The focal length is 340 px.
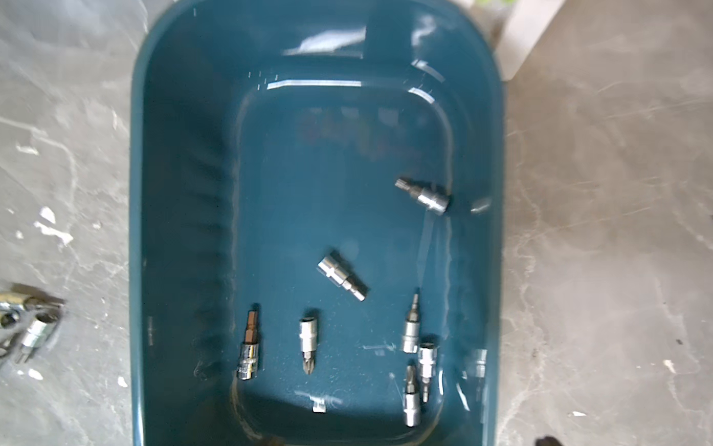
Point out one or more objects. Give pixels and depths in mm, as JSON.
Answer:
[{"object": "storage box", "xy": [184, 215], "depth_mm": 197}]

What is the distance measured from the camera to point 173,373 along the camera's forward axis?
0.184 meters

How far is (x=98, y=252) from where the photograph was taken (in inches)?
9.59

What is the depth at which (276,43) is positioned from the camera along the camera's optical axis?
201 millimetres

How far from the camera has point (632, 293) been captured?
0.659 ft

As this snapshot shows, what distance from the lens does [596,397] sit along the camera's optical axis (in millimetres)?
200

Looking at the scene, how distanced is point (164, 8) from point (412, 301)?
229 millimetres

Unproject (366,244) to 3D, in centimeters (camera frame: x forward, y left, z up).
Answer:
(22.0, -0.9, -1.3)

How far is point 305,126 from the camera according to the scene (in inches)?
8.94

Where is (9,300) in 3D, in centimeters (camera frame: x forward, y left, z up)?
(24.0, 20.8, -4.6)

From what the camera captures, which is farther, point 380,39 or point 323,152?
point 323,152

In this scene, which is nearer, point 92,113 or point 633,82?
point 633,82

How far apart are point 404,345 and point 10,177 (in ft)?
0.870

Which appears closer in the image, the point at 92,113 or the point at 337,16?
the point at 337,16

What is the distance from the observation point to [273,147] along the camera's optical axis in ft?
0.751

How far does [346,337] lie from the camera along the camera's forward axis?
21.8cm

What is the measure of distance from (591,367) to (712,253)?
106 millimetres

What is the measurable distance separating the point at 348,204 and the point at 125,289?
15.1 cm
